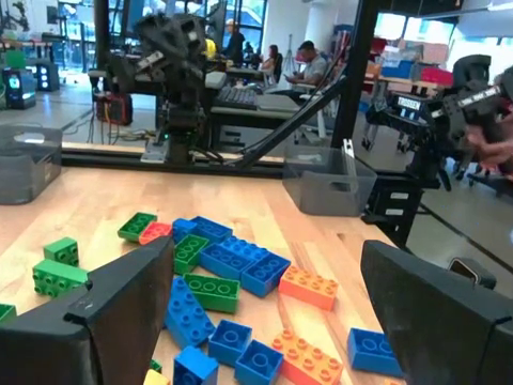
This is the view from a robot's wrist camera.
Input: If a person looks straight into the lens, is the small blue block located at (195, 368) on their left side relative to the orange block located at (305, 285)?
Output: no
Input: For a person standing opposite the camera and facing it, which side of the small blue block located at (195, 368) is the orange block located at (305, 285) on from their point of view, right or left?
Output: left
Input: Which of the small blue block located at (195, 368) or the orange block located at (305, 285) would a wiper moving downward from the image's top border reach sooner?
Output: the orange block
